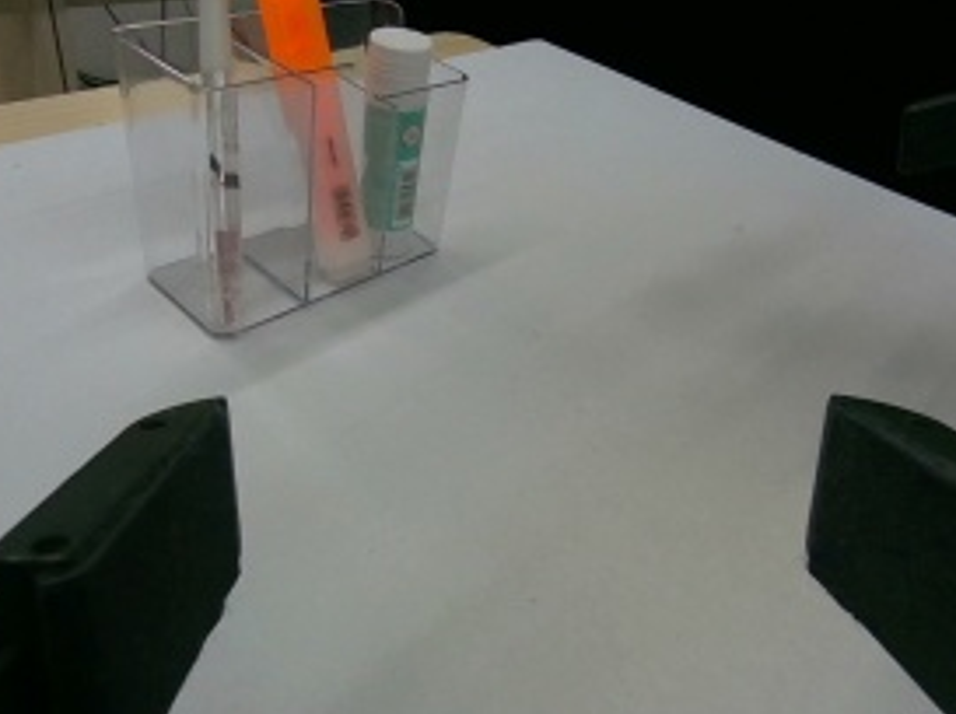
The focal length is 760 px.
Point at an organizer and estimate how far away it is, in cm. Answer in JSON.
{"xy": [250, 215], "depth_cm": 27.3}
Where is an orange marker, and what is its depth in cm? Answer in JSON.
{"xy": [334, 187], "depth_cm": 29.6}
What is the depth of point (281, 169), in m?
0.27
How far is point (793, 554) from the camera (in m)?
0.27
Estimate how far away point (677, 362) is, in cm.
34.1
